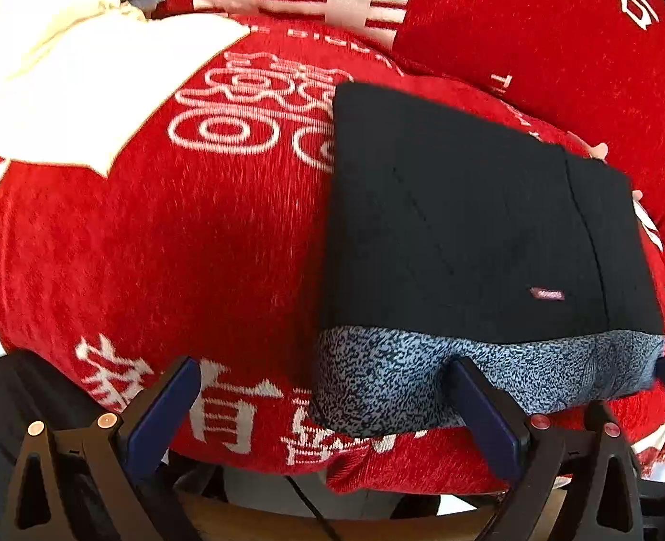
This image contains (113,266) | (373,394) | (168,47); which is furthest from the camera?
(168,47)

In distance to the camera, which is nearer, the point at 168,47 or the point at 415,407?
the point at 415,407

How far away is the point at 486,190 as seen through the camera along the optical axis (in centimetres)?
13.2

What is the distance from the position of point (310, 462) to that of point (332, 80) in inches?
12.16

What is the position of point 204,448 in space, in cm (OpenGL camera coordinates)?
(-7.7, -10.9, -14.3)

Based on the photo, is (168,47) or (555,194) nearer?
(555,194)

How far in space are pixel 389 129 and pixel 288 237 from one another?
0.080 metres

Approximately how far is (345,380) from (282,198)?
0.110m

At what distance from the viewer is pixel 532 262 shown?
12.0 centimetres

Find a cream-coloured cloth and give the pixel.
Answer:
(79, 83)

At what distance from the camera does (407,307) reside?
0.106 metres

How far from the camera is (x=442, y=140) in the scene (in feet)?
0.470

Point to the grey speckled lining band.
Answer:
(391, 380)

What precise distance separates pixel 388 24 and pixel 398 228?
40.7cm

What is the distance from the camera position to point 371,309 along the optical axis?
0.342 feet

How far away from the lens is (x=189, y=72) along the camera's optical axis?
191 mm

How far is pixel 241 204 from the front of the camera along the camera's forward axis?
0.513 feet

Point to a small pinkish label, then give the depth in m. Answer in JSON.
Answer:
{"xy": [547, 295], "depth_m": 0.115}

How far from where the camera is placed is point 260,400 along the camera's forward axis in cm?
13.9

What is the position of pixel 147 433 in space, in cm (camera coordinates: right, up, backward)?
(-5.5, -4.9, -6.5)
